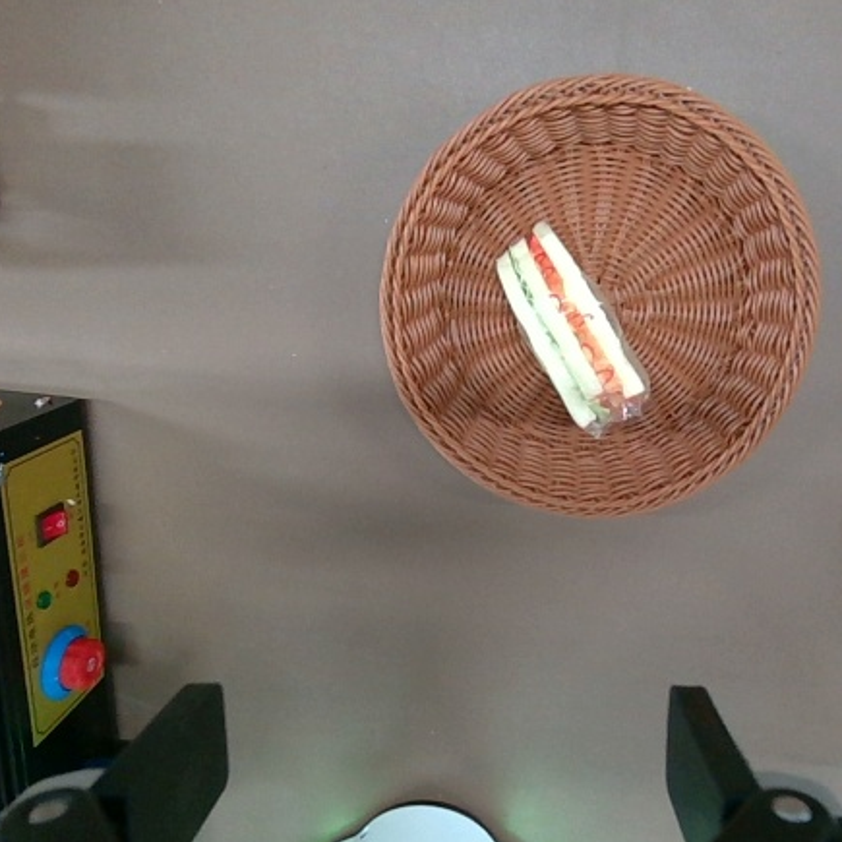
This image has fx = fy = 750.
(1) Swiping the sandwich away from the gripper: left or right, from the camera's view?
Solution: right
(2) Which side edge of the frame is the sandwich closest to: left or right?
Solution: right
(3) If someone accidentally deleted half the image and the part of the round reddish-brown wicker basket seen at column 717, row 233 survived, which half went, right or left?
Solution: left
